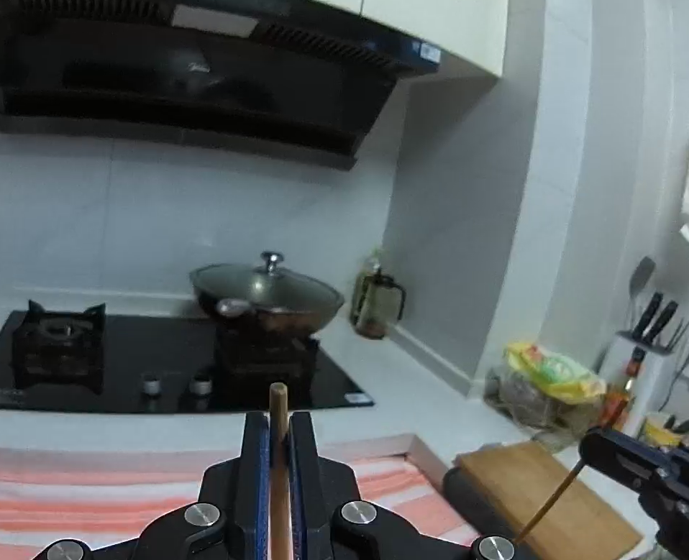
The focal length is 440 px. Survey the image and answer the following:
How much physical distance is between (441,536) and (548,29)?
3.290 feet

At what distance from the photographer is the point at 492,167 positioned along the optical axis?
0.958 metres

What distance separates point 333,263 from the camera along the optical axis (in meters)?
1.280

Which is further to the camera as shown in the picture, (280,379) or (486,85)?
(486,85)

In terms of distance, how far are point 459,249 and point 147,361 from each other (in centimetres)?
74.2

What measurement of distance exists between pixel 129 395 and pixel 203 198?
563mm

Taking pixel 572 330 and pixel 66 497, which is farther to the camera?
pixel 572 330

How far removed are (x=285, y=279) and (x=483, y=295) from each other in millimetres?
441

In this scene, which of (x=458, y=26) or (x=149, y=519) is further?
(x=458, y=26)

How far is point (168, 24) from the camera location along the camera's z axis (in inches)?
27.86

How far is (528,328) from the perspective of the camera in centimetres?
99.9

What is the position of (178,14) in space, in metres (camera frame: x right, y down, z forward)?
(-0.277, -0.490, 0.661)

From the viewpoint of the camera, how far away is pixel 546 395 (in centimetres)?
84.9

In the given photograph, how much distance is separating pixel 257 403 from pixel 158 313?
0.453 meters

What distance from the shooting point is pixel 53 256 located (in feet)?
2.997

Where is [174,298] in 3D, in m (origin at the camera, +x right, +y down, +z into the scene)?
(-0.437, 0.045, 1.086)

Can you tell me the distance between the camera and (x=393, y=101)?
4.033 ft

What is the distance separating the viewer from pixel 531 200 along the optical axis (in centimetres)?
88.6

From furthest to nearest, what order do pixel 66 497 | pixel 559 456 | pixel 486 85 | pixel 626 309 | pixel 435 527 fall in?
1. pixel 486 85
2. pixel 626 309
3. pixel 559 456
4. pixel 435 527
5. pixel 66 497

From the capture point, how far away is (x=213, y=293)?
31.12 inches

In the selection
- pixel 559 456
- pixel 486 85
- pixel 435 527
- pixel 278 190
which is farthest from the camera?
pixel 278 190

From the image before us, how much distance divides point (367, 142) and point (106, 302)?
827mm

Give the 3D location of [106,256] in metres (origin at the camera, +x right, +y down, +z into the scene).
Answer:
(-0.582, -0.067, 0.981)
